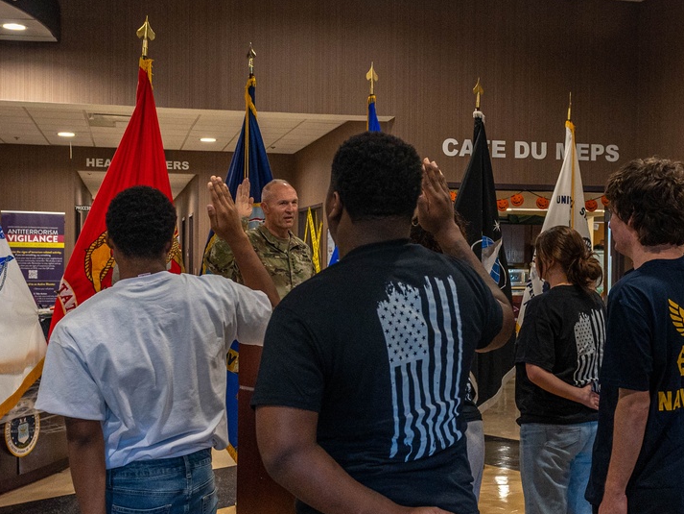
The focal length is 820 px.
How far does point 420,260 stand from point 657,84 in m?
6.46

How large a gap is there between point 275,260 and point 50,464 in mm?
2452

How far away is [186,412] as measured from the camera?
6.20 feet

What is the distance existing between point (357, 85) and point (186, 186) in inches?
270

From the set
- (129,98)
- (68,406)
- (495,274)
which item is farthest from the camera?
(129,98)

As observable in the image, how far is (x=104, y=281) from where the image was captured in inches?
148

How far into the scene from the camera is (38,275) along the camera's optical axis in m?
9.60

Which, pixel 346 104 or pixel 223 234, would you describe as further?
pixel 346 104

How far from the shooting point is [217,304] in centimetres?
198

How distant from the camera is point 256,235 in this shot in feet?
13.7

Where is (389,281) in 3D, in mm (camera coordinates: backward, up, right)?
(-1272, -37, 75)

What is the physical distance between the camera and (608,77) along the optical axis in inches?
284

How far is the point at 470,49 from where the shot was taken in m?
6.96

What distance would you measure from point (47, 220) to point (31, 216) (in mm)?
179

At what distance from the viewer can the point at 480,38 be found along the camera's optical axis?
22.9 feet

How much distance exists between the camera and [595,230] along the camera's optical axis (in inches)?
342

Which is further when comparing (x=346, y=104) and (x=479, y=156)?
(x=346, y=104)

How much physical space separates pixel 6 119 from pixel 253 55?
16.3ft

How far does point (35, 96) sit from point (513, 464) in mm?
4449

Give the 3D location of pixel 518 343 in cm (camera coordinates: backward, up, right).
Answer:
(-286, -31, 62)

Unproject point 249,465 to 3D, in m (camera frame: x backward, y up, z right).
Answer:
(-3.51, -0.89, -0.39)

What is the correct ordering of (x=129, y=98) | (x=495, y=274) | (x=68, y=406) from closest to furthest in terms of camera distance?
(x=68, y=406) < (x=495, y=274) < (x=129, y=98)

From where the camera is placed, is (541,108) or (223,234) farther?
(541,108)
